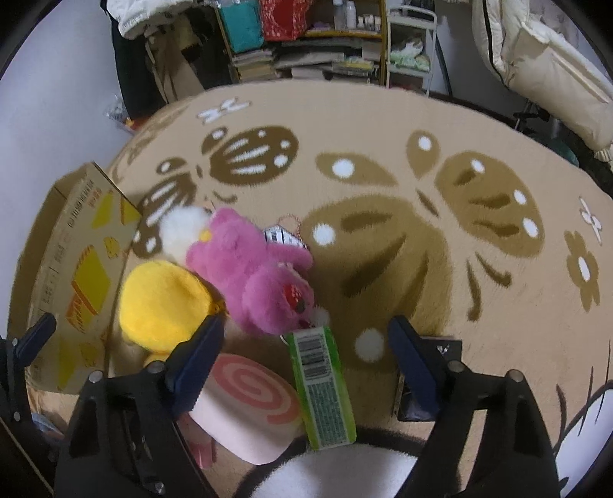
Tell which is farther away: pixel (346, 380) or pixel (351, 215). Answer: pixel (351, 215)
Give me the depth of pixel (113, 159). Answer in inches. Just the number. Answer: 15.8
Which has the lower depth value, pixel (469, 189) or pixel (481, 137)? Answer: pixel (469, 189)
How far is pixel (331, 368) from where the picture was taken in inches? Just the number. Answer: 4.8
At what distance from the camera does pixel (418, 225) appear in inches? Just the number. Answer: 8.2
